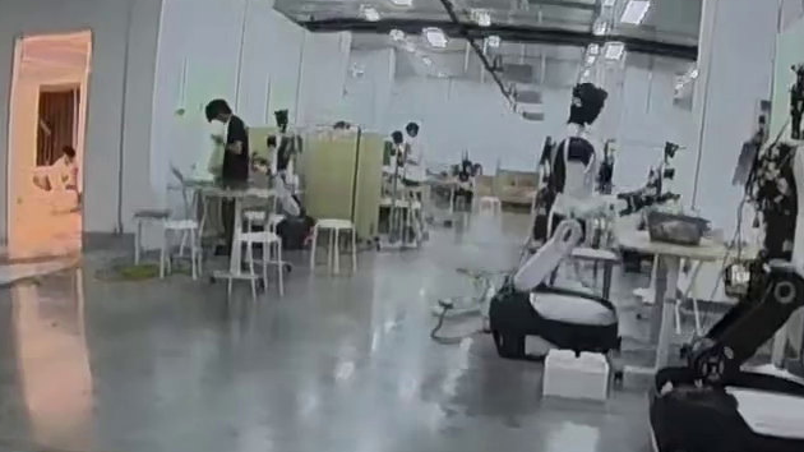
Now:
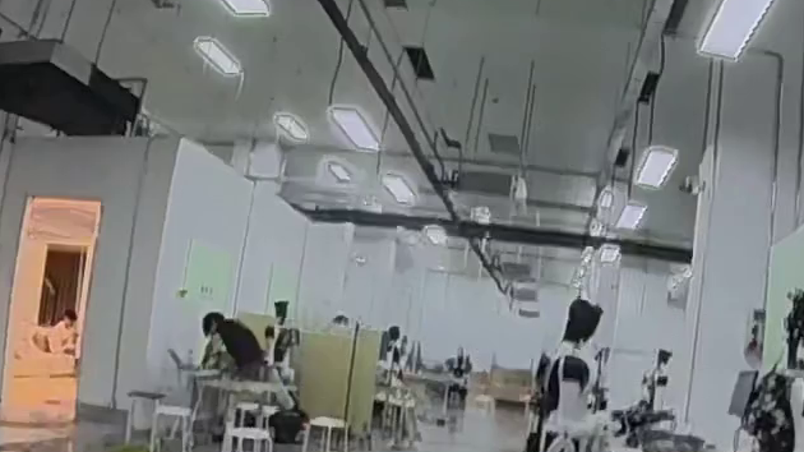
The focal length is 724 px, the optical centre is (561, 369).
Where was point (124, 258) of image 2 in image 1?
[119, 87]
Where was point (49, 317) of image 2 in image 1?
[47, 156]
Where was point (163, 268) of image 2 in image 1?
[160, 91]
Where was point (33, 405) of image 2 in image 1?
[40, 242]
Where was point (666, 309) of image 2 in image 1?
[672, 110]
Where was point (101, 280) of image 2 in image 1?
[97, 111]
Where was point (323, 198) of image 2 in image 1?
[318, 9]
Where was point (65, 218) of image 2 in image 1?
[56, 56]
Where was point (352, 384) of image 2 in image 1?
[357, 189]
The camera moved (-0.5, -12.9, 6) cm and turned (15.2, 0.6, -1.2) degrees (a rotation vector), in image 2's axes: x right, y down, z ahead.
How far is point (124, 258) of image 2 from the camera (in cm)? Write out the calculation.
Same point in image 1: (119, 87)
Lens distortion: too large to triangulate
Depth by eye ≈ 613.3 cm
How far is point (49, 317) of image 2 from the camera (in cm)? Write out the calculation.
Same point in image 1: (47, 156)
Lens distortion: too large to triangulate
Depth by eye ≈ 616.0 cm
